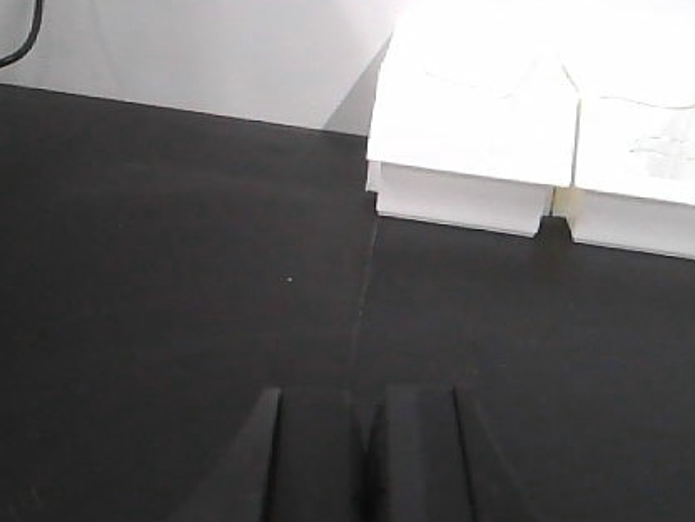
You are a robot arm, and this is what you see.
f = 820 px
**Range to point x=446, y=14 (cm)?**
79.6 cm

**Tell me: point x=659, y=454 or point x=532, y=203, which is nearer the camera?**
point x=659, y=454

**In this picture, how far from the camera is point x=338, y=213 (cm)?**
65.8 cm

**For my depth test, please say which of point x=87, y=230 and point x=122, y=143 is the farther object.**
point x=122, y=143

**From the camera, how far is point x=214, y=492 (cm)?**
9.1 cm

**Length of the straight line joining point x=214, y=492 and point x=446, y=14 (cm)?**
76.1 cm

